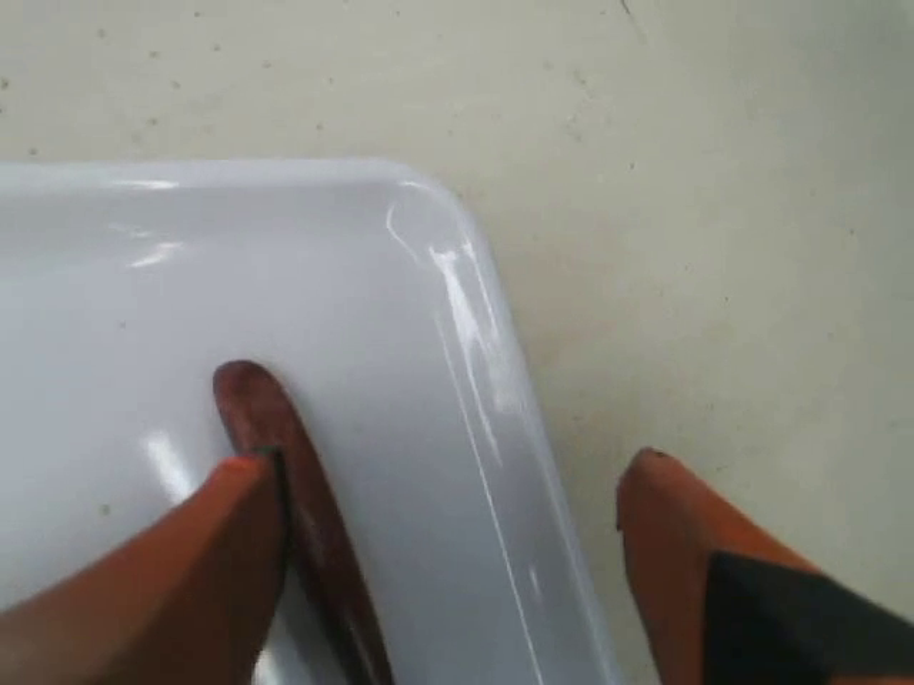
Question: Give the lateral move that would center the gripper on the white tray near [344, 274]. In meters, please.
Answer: Approximately 0.029 meters to the left.

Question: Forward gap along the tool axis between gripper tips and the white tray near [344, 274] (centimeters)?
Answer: The white tray near [344, 274]: 6.7 centimeters.

